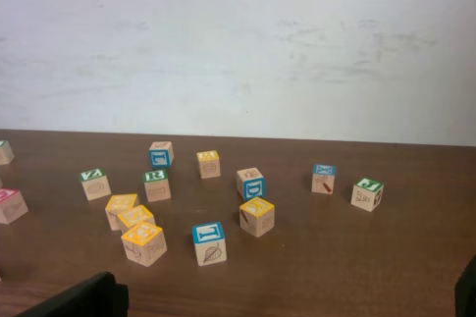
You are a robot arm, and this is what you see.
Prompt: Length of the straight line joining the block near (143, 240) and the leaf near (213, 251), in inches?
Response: 2.8 in

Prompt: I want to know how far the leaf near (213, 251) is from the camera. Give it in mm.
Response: 329 mm

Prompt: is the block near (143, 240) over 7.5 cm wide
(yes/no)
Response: no

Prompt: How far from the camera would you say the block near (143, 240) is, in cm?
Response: 32.1 cm

